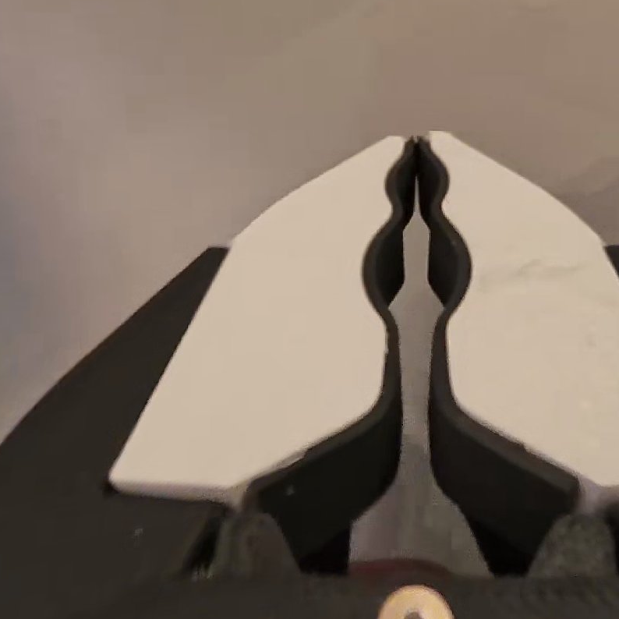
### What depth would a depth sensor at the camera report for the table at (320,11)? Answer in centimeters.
19.8 centimeters

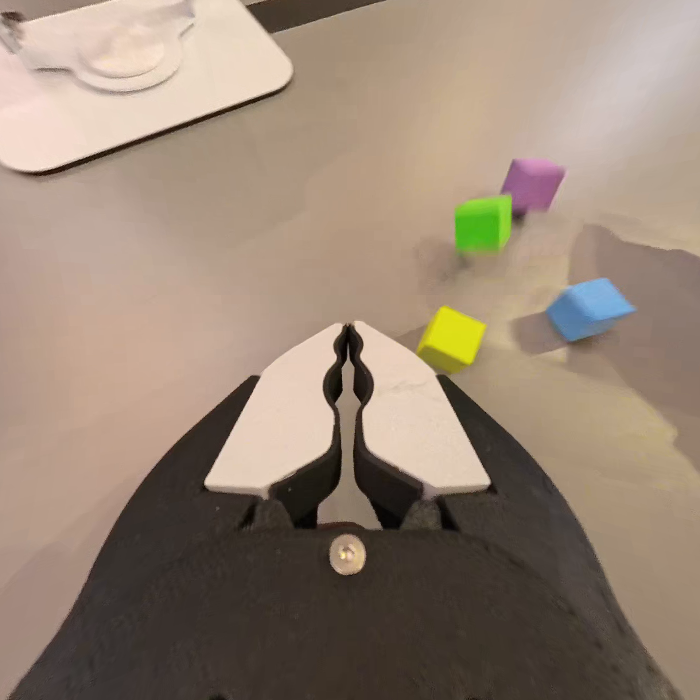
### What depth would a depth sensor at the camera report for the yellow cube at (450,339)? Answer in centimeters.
15.6 centimeters

